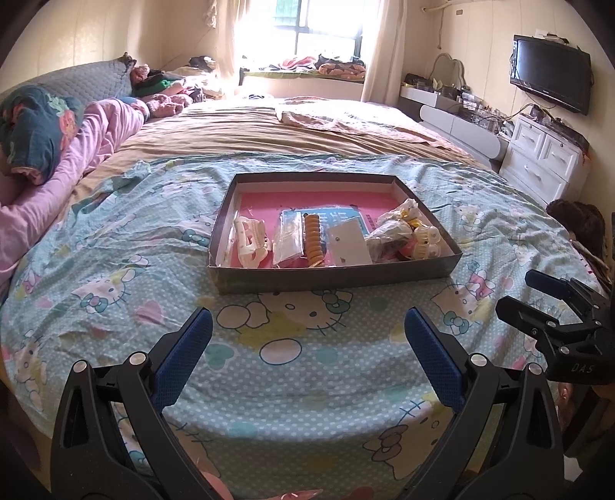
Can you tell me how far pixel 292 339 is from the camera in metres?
0.204

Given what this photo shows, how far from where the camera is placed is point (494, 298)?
23.8cm

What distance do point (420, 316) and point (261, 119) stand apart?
39.62 inches

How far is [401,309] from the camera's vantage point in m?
0.239

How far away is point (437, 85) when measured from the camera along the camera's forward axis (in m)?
1.980

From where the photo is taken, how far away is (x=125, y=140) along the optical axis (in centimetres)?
74.7

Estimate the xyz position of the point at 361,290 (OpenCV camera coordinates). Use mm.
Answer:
(62, 51, 257)

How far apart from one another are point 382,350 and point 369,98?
288.1cm

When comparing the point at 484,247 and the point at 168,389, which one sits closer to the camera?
the point at 168,389

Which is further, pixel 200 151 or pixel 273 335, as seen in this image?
pixel 200 151

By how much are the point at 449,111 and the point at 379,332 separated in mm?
2384

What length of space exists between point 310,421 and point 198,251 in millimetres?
230

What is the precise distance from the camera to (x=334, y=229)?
28.2 cm

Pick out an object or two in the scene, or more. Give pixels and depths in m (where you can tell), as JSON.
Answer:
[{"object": "white card", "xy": [349, 243], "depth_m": 0.268}, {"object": "shallow grey cardboard box", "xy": [338, 278], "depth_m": 0.242}, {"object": "wall television", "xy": [552, 79]}, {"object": "pearl-white hair clip", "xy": [426, 240], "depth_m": 0.263}, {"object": "white dresser", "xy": [546, 162]}, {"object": "orange spiral hair tie", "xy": [313, 240]}]

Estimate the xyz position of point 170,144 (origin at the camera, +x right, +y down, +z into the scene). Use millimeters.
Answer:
(-460, -339, 651)

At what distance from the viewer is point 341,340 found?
0.679 ft

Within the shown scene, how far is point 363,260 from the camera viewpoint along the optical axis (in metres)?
0.255

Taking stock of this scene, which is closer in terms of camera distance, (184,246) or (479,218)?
(184,246)
